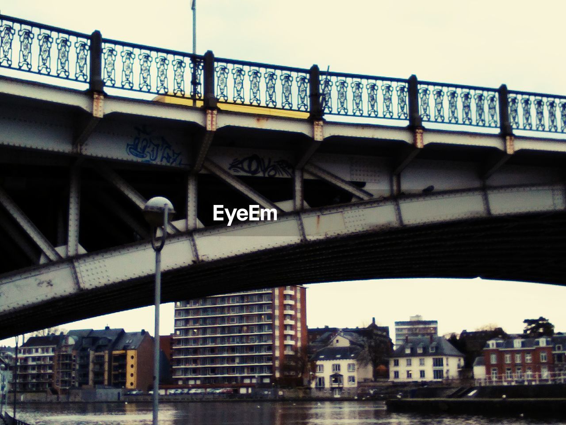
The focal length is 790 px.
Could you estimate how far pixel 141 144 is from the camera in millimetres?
15453

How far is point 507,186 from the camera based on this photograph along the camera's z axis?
1914 cm

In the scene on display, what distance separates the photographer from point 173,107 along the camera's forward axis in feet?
50.0

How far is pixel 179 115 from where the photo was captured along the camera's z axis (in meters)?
15.3

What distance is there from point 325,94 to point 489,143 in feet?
13.4

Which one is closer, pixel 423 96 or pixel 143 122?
pixel 143 122

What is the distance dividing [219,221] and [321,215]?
105 inches

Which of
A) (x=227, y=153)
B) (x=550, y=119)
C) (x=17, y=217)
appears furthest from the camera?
(x=550, y=119)

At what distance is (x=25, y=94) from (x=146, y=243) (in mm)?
3491

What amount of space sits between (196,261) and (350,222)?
12.2 feet

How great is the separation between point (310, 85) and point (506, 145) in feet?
16.1

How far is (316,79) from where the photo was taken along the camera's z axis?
690 inches

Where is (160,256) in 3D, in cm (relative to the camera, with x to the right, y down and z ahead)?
(-220, 79, 1425)

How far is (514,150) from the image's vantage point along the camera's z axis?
61.1ft

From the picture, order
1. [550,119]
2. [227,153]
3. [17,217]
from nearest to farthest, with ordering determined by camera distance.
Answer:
[17,217] → [227,153] → [550,119]

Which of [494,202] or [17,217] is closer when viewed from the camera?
[17,217]

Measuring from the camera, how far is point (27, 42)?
1440cm

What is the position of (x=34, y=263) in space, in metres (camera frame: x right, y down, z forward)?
(-4.59, 0.93, 14.65)

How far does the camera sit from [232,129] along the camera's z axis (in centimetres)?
1594

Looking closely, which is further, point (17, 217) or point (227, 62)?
point (227, 62)

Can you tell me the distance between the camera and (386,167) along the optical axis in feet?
59.9

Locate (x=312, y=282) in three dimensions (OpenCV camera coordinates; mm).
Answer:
(1009, 2354, 26812)

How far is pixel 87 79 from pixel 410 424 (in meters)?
42.7
